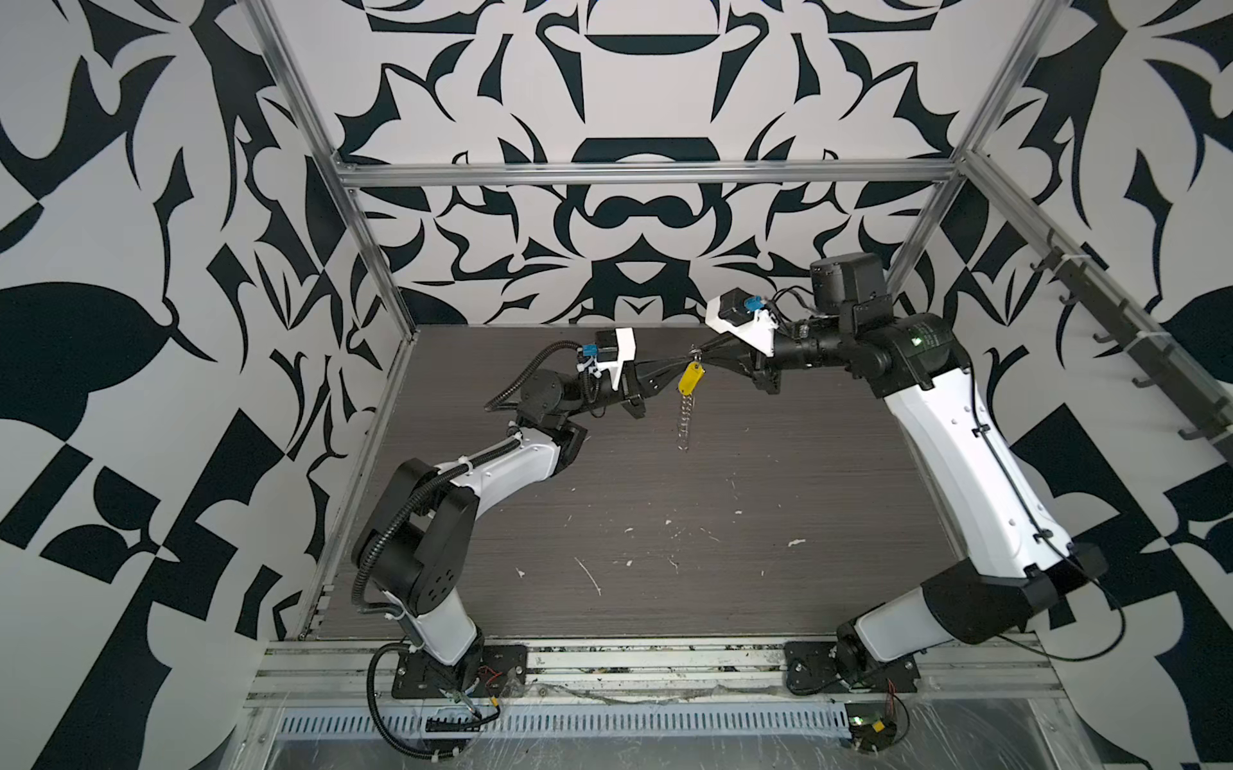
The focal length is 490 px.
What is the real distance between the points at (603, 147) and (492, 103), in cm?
21.1
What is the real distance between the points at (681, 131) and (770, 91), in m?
0.163
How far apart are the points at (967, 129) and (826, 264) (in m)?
0.674
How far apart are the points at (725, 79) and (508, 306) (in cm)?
68.3
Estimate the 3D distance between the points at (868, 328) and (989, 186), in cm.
58.7
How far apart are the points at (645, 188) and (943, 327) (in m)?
0.679
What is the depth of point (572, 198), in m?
1.012
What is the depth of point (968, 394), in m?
0.443
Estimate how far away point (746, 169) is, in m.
0.955
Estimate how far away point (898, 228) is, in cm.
106.5
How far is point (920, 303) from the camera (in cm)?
108.2
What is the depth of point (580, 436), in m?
0.678
